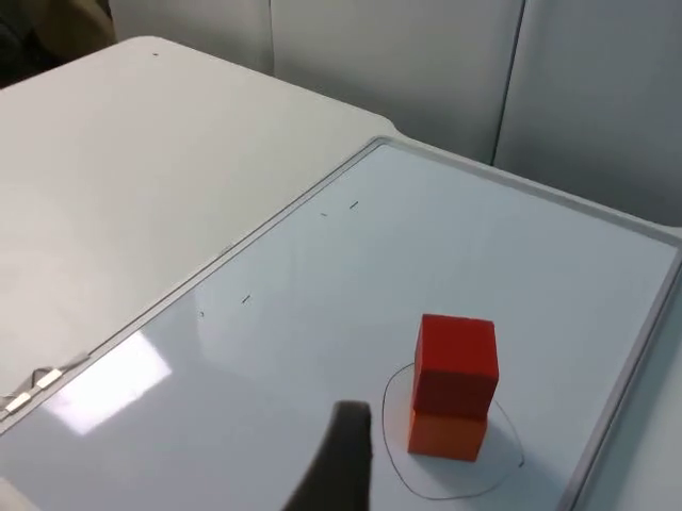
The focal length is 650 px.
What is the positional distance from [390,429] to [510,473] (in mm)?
92

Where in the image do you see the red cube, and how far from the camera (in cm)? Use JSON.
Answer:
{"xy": [456, 362], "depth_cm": 41.9}

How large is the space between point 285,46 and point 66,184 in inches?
16.34

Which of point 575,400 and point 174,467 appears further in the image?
point 575,400

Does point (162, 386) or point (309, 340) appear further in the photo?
point (309, 340)

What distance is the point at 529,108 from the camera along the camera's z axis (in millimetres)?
806

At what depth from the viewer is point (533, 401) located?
1.714 ft

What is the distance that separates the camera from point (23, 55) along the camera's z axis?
202.3 centimetres

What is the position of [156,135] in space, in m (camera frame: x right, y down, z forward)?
(-0.237, -0.179, 0.840)

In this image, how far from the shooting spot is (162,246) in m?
0.669

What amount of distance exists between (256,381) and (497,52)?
0.513 meters

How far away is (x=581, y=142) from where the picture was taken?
78.8 cm

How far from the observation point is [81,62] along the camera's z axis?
3.292 feet

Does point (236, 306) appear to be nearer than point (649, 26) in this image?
Yes

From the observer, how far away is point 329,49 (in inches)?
37.28

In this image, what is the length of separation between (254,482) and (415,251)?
0.297 meters

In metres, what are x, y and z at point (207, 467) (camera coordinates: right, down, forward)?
(-0.096, 0.141, 0.473)

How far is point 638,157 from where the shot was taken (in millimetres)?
757
